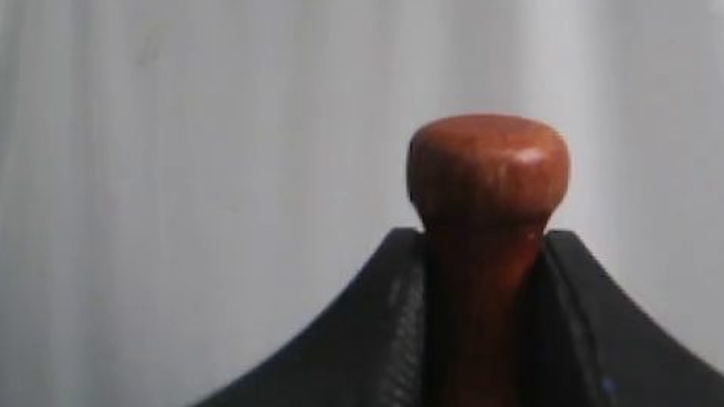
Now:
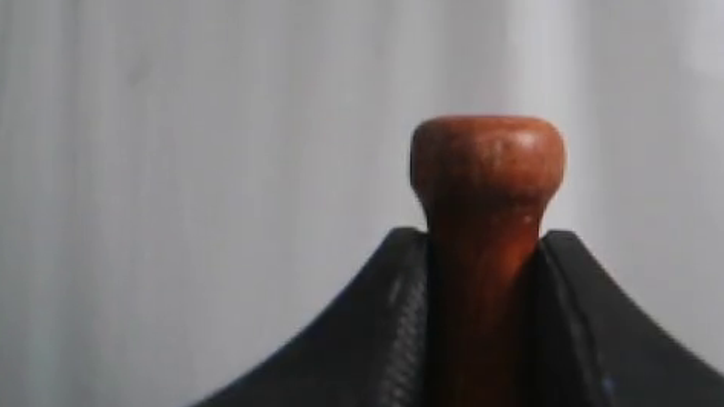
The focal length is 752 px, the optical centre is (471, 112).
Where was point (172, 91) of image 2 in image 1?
[179, 73]
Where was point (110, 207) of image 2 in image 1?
[123, 195]
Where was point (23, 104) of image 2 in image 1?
[35, 97]
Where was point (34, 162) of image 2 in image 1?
[48, 155]
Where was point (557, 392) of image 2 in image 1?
on the gripper
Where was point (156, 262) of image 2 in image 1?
[170, 248]
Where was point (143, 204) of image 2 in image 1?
[154, 190]
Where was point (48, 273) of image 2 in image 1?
[65, 265]
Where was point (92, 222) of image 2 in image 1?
[106, 212]
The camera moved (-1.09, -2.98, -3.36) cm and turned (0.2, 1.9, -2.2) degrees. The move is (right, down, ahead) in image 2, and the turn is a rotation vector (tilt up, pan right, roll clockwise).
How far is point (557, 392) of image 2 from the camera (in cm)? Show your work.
In image 1: it moves with the camera, so can't triangulate
Depth by eye ≈ 7.1 cm
